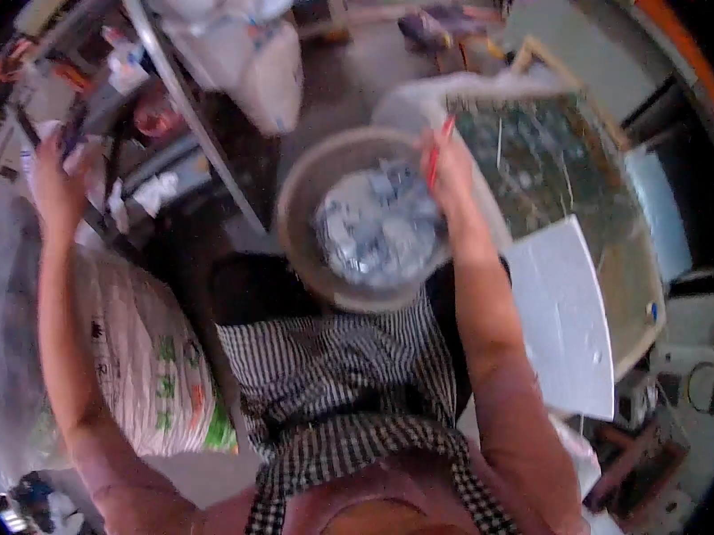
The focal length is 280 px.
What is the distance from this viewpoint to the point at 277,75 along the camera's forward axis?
73.3cm

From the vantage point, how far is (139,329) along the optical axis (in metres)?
0.516

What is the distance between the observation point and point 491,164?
0.706 metres

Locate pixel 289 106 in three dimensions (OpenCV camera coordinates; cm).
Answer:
(-23.8, -58.6, 85.2)

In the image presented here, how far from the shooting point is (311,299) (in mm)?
801

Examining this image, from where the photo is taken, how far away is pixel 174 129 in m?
0.671

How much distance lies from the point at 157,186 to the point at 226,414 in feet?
2.613

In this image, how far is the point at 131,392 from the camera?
1.499 ft

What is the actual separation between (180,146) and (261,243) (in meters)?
0.443

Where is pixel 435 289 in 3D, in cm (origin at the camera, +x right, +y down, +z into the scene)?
(14.6, 4.1, 49.3)

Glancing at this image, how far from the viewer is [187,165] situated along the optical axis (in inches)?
25.93

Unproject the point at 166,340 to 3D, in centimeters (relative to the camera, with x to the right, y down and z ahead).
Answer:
(-52.8, 19.9, 60.9)

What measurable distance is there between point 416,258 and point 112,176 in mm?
1106

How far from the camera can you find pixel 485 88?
2.335 feet

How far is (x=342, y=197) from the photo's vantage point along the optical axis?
0.918 meters

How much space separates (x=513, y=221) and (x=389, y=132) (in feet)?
1.703
